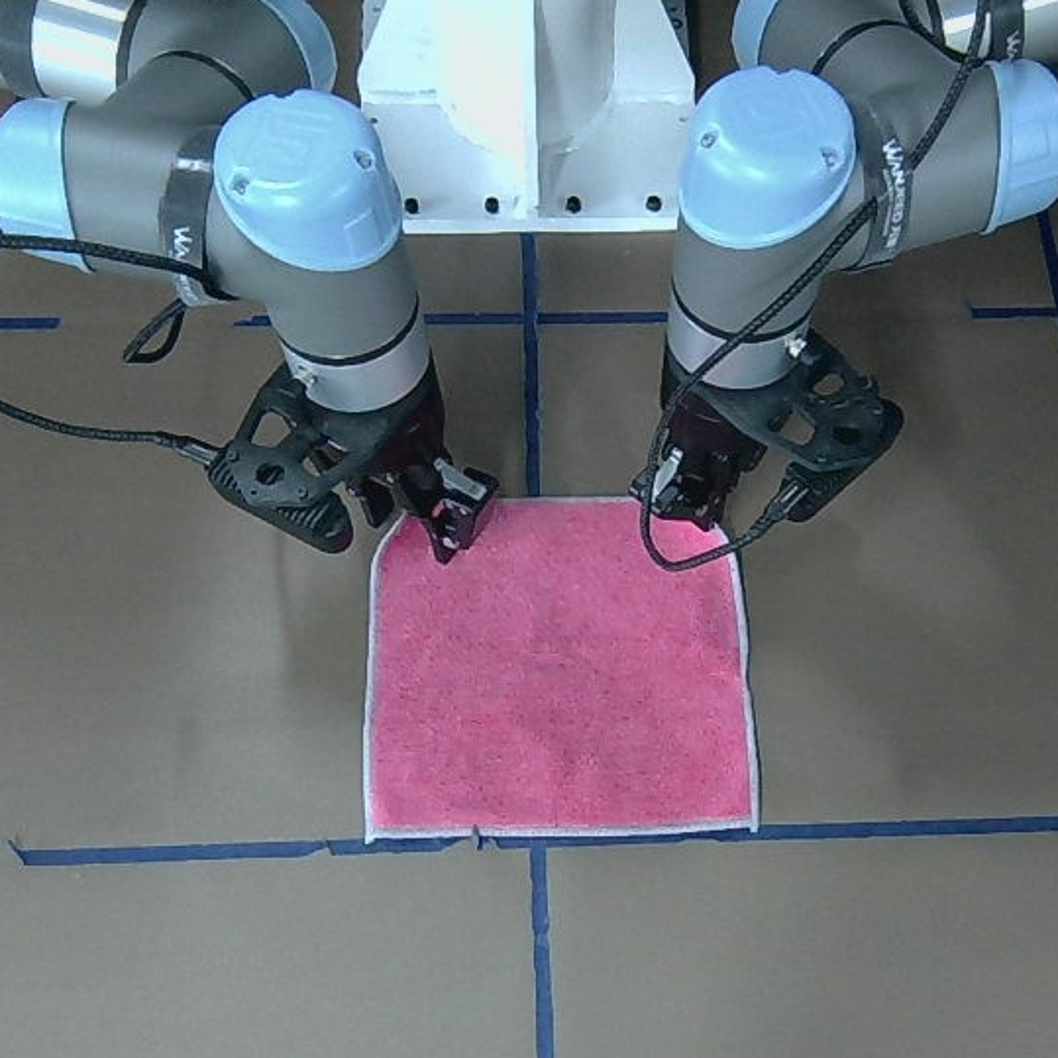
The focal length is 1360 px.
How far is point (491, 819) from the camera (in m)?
0.839
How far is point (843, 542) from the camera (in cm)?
92.9
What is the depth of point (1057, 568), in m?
0.926
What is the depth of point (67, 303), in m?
0.976
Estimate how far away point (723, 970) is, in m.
0.807
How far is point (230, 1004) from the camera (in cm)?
78.5
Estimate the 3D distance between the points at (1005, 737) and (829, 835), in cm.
13.7
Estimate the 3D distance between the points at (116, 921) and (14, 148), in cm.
42.7
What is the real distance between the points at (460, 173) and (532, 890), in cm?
55.0
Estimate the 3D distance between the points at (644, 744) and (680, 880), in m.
0.090
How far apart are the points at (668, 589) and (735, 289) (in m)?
0.286
